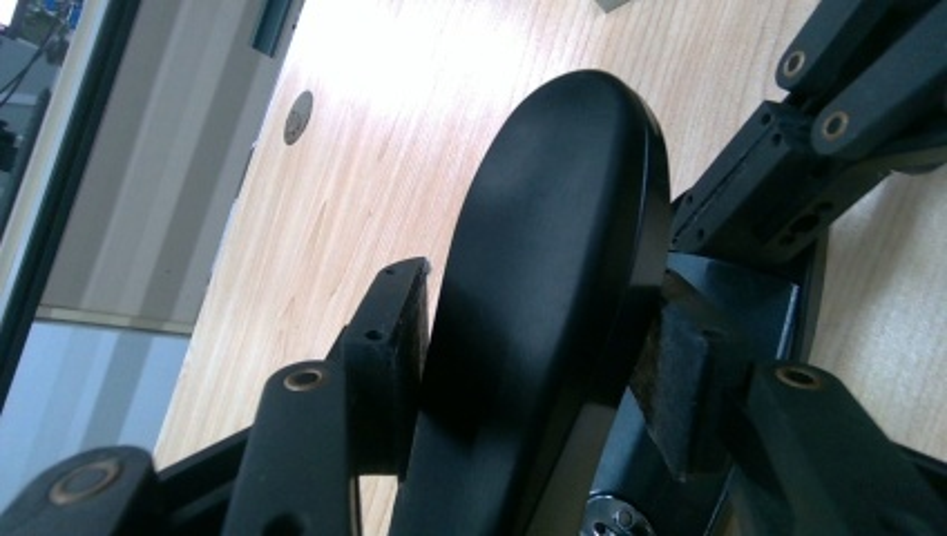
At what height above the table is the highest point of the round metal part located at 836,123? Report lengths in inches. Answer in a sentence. Its top is 2.2 inches up.
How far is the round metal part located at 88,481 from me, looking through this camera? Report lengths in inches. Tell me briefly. 2.3 inches.
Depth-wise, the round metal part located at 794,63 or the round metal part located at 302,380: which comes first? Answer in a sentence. The round metal part located at 302,380 is in front.
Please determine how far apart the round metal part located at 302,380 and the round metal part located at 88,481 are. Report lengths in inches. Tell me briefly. Estimated: 1.1 inches.
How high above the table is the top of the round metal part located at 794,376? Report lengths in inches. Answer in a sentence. Its top is 2.9 inches up.
